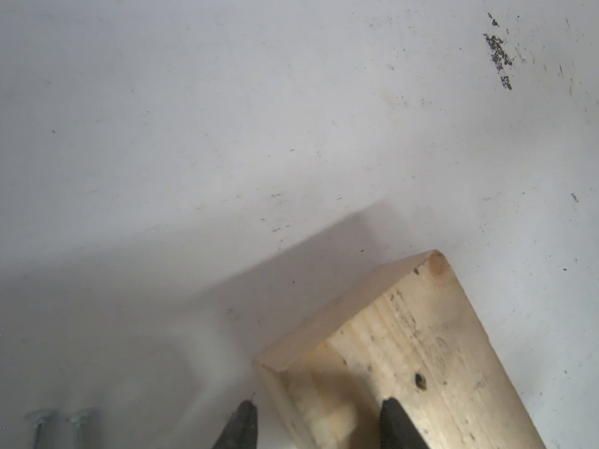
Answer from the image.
the thin grey steel nail at (42, 415) from gripper fingertips	84 mm.
the wooden block at (401, 328) position wrt fingertips	Right: 30 mm, up: 14 mm, forward: 20 mm.
